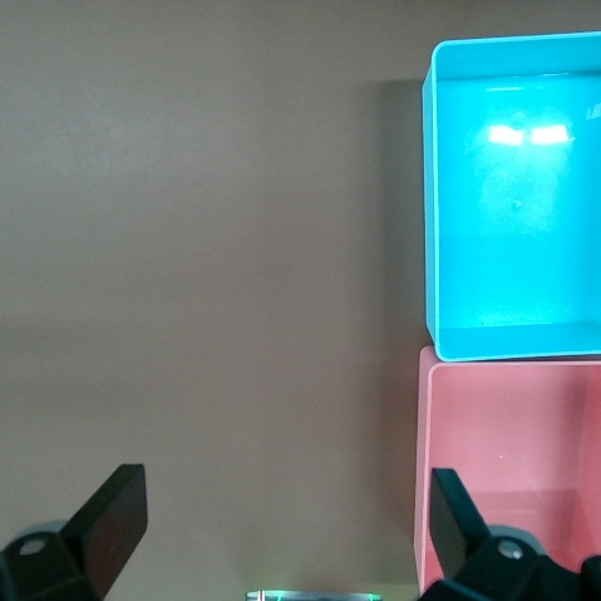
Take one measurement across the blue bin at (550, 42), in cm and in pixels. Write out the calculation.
Physical size ~ 32.0 cm
Edges: (553, 35), (559, 355)
Size in pixels = sqrt((559 - 553)**2 + (355 - 35)**2) = 320 px
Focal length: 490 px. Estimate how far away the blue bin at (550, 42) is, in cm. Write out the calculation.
Depth = focal length * physical size / size in pixels = 490 * 32.0 / 320 = 49.0 cm
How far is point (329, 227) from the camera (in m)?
0.59
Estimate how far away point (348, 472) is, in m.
0.65
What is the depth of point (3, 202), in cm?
59.1
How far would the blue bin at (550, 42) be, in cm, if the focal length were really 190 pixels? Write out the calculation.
Depth = focal length * physical size / size in pixels = 190 * 32.0 / 320 = 19.0 cm
